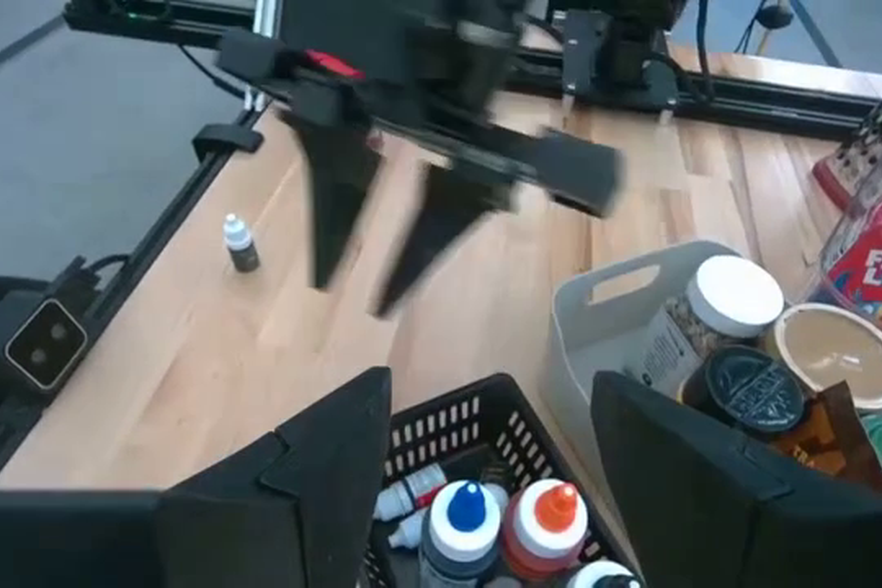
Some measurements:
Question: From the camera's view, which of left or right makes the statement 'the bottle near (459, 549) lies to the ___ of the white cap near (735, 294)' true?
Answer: left

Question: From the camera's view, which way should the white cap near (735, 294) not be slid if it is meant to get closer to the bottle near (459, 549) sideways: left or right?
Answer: right

